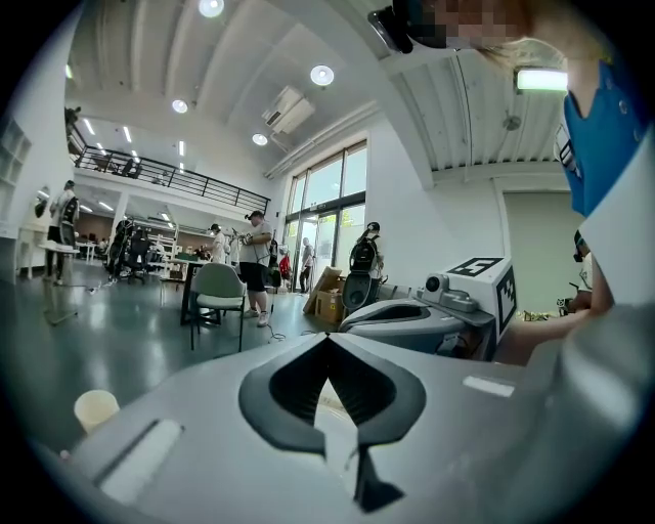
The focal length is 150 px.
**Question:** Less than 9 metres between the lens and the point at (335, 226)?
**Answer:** yes

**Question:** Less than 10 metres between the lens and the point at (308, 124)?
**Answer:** yes

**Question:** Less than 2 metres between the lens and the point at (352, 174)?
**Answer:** no

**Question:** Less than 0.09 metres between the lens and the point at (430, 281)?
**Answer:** no

